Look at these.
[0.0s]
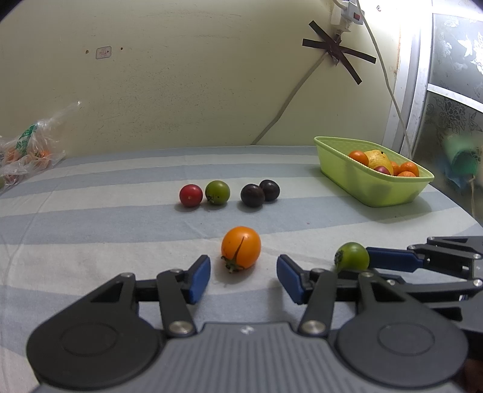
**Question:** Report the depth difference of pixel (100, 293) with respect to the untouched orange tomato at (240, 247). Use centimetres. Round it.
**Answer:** Looks like -9 cm.

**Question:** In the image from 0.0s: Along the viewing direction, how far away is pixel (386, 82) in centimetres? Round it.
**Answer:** Maybe 36 cm.

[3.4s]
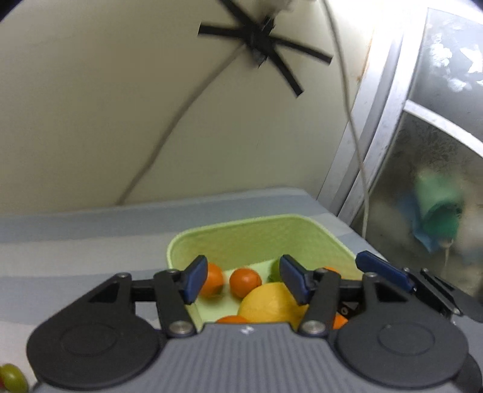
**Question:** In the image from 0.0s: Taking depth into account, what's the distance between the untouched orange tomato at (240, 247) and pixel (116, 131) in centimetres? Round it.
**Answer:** approx 40 cm

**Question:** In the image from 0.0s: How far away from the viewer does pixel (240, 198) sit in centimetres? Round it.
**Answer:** Around 26 cm.

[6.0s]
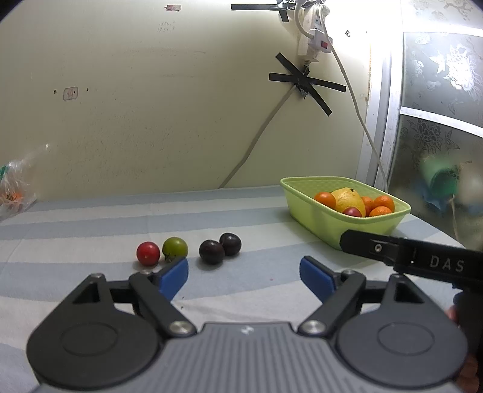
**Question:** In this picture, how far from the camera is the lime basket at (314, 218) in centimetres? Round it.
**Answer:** Around 29 cm.

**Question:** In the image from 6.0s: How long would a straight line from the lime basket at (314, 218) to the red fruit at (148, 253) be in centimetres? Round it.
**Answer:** It's about 21 cm.

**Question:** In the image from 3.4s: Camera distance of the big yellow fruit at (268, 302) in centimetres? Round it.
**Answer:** 15 cm from the camera.

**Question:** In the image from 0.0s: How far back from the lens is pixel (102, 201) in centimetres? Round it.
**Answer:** That's 24 cm.

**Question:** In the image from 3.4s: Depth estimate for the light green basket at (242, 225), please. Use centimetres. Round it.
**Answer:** 22 cm or so.

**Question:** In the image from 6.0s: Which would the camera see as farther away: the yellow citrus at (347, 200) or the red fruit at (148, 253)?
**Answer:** The yellow citrus is further away.

